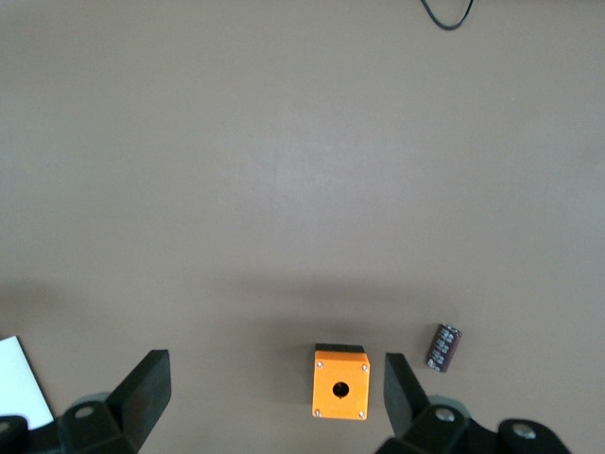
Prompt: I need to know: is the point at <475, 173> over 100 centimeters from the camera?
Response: No

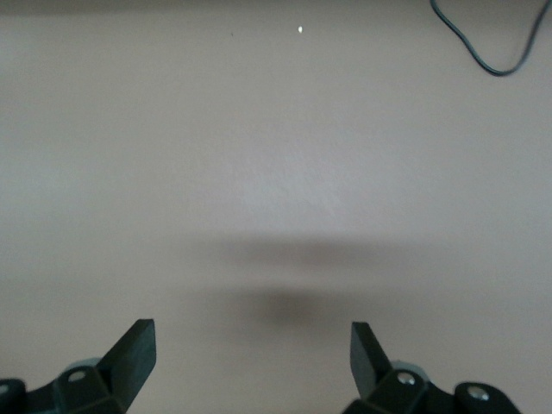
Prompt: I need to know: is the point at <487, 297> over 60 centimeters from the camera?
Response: No

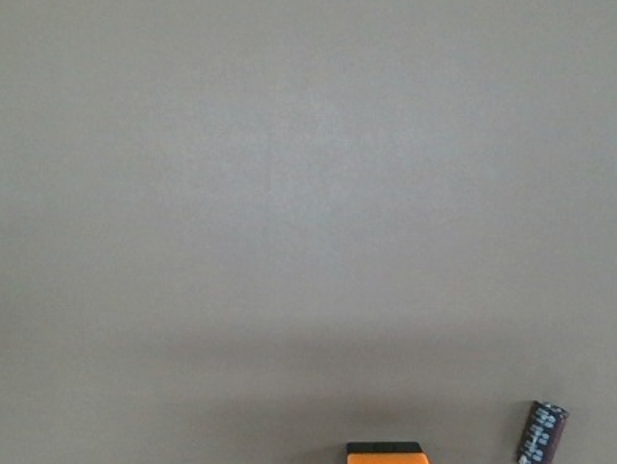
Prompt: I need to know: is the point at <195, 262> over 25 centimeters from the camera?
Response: Yes

